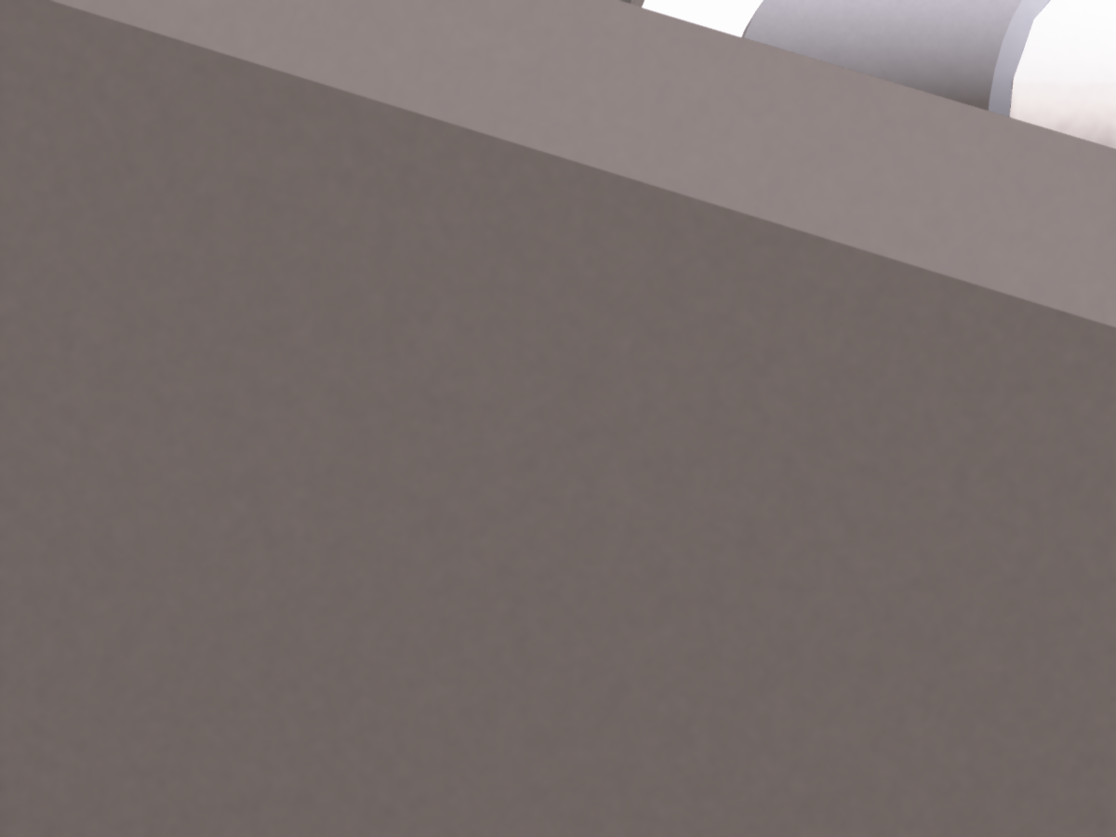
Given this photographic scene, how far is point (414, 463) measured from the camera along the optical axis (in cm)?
52.3

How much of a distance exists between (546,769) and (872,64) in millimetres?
311

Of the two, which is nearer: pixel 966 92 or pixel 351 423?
pixel 351 423

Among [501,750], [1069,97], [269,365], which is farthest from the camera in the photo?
[1069,97]

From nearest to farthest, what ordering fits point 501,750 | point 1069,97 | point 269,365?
point 269,365, point 501,750, point 1069,97

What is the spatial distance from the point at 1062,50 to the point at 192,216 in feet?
1.284

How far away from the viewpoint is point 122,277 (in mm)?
509

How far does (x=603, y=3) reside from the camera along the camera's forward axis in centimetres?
45.9

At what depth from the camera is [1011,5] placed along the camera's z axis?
2.830 ft

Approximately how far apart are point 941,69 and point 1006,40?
0.55 inches

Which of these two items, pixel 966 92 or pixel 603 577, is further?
pixel 966 92

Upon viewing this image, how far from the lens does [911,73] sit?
34.00 inches

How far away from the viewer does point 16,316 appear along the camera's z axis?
528 mm

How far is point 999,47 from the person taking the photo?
0.856 metres

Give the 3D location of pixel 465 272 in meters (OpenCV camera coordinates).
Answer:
(-0.010, -0.016, 0.478)

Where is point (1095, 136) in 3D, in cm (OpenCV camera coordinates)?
(10.2, -5.4, 84.4)

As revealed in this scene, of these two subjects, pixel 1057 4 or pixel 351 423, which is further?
pixel 1057 4

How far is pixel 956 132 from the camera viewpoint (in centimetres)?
45.0

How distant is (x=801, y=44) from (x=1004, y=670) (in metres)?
0.381

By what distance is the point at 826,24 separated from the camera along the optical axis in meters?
0.880

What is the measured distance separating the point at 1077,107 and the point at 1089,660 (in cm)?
35.7

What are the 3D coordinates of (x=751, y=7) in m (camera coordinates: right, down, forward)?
(0.040, -0.085, 0.920)

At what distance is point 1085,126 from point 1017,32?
26mm
